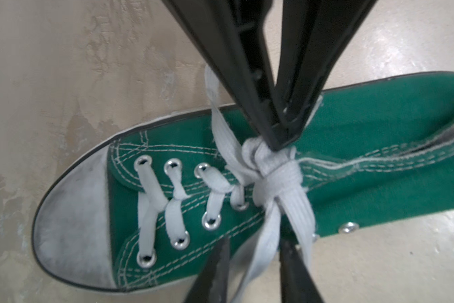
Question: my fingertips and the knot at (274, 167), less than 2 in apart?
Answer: yes

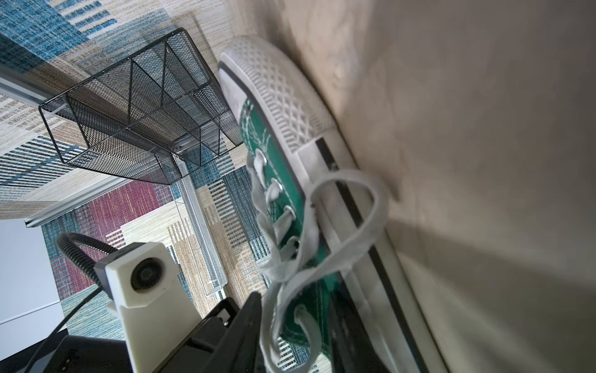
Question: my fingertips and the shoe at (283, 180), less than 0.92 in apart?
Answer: no

